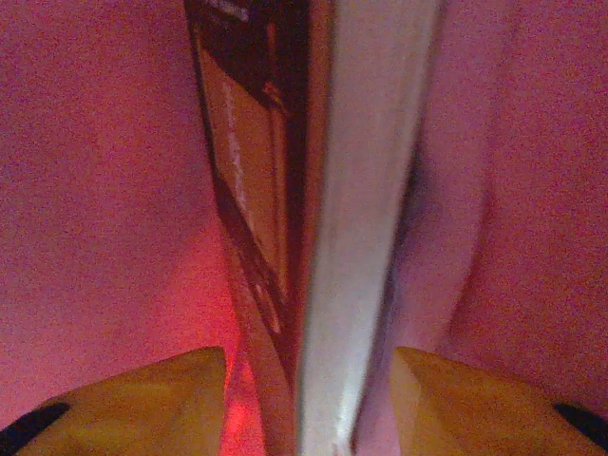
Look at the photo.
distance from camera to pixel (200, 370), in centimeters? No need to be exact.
8 cm, roughly.

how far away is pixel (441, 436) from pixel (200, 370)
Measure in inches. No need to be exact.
They're about 2 in apart.

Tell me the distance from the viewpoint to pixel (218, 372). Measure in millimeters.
About 86 mm.

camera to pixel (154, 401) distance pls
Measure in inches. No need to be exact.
Estimated at 3 in.

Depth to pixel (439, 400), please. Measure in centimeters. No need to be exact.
That's 6 cm.

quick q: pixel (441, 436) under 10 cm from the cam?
Yes

